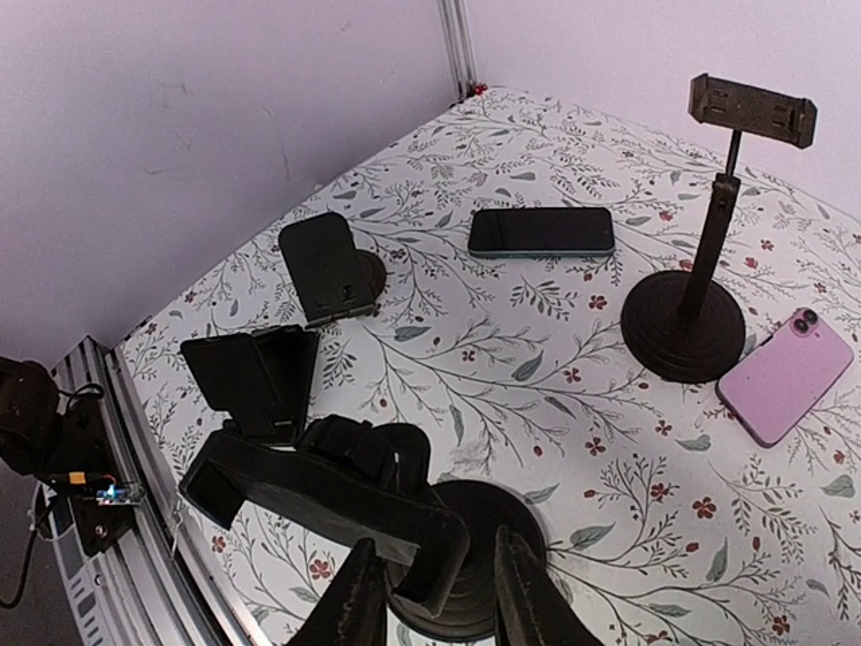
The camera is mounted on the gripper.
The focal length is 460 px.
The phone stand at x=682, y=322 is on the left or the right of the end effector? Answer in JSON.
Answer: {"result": "right"}
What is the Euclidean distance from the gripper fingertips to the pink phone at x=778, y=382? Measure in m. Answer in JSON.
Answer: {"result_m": 0.338}
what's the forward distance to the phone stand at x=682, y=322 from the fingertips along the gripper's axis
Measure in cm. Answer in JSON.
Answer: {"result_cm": 23.9}
